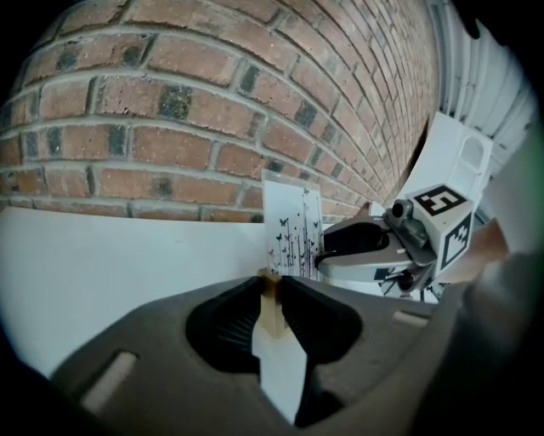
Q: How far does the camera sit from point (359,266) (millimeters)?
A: 107
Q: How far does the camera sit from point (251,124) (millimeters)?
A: 166
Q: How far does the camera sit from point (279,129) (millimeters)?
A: 188
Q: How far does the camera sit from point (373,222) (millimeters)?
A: 153
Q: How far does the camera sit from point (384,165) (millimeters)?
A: 475
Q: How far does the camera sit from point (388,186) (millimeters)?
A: 707
